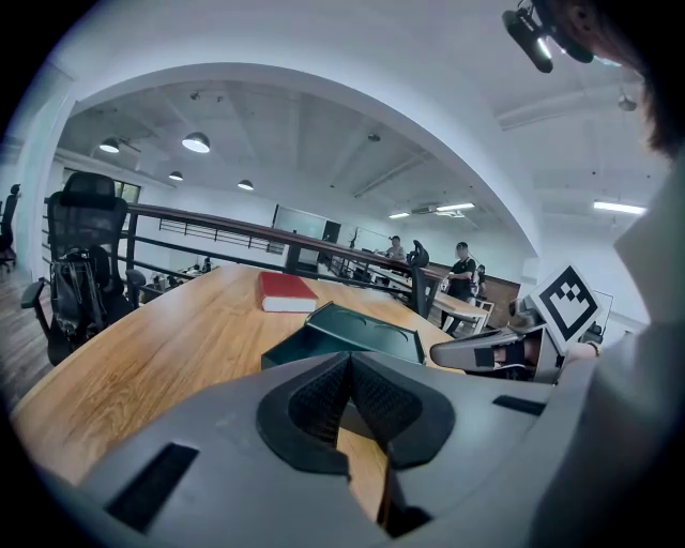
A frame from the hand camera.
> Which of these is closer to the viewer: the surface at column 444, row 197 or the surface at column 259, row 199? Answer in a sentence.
The surface at column 444, row 197 is nearer.
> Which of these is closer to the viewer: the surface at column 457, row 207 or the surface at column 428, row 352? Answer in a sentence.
The surface at column 428, row 352 is nearer.
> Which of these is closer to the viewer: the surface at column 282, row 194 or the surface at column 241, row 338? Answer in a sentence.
The surface at column 241, row 338 is nearer.
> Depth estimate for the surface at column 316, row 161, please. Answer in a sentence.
It's about 4.10 m away.
